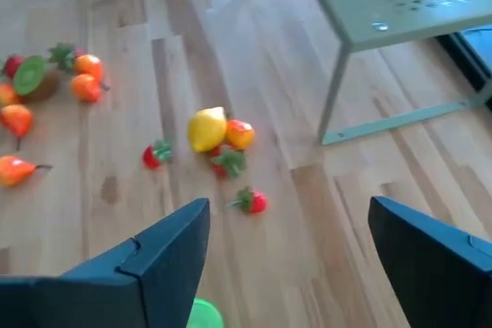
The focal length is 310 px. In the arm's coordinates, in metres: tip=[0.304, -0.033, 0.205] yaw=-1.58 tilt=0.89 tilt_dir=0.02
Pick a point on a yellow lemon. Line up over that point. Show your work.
Yellow lemon: at (208, 122)
Going straight down, the gripper lands at: (284, 289)
Offset right in the image ≈ -0.080 m
Offset up in the image ≈ 0.163 m
Image right, in the arm's axes = (cos(yaw), sin(yaw)) = (cos(-1.58), sin(-1.58)) = (-0.009, -1.000)
Image up, in the arm's axes = (-sin(yaw), cos(yaw)) = (1.000, -0.009)
Move = offset right × image right + offset up × image up = -0.080 × (-0.009, -1.000) + 0.163 × (1.000, -0.009) = (0.164, 0.079) m
Target = tip + move = (0.304, -0.033) + (0.164, 0.079) = (0.468, 0.046) m
Distance to move = √(0.164² + 0.079²) = 0.182 m
Already lined up (within 0.02 m)? 0.182 ≥ 0.02, so no
